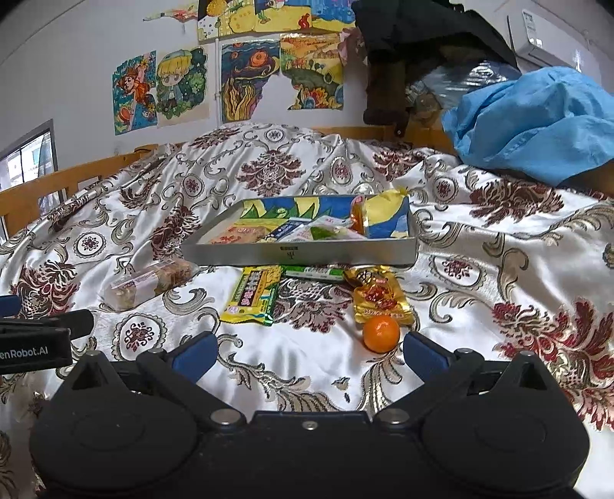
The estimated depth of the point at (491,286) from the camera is 0.29 m.
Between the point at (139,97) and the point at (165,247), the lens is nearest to the point at (165,247).
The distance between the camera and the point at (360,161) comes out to 0.74 m.
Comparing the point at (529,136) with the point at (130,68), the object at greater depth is the point at (130,68).
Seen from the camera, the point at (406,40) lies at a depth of 0.61 m.
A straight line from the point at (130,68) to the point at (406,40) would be 1.22 m long.
